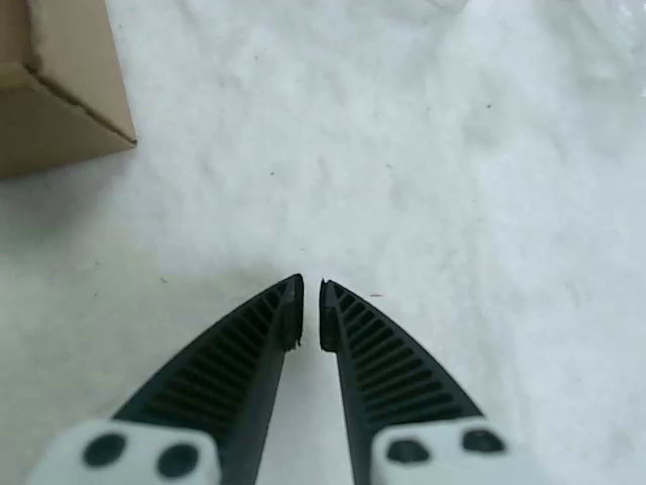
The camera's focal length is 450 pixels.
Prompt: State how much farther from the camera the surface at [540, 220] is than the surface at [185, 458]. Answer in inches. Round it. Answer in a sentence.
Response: Along the optical axis, the surface at [540, 220] is offset behind the surface at [185, 458] by 3 inches.

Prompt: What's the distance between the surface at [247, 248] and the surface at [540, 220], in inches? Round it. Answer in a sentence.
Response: The 3D distance between the surface at [247, 248] and the surface at [540, 220] comes to 4 inches.

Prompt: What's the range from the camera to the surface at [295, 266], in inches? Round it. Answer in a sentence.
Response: The camera sees the surface at [295, 266] at a depth of 6 inches.

